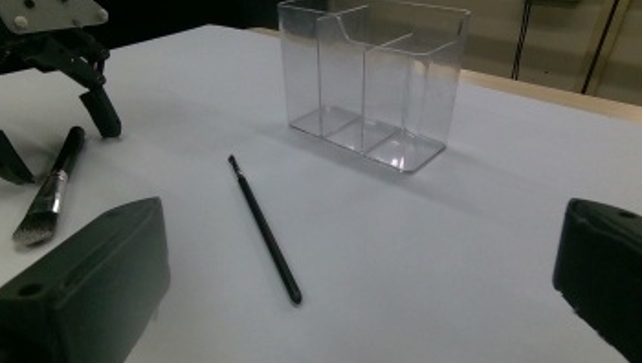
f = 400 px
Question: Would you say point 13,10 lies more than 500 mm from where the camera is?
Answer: No.

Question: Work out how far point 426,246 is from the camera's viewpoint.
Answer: Roughly 223 mm.

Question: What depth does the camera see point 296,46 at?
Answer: I'd say 299 mm.

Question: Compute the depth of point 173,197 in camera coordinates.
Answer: It's 268 mm away.

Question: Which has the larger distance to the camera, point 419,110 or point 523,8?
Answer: Point 523,8 lies farther out.

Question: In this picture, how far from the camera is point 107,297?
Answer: 63 mm or so.

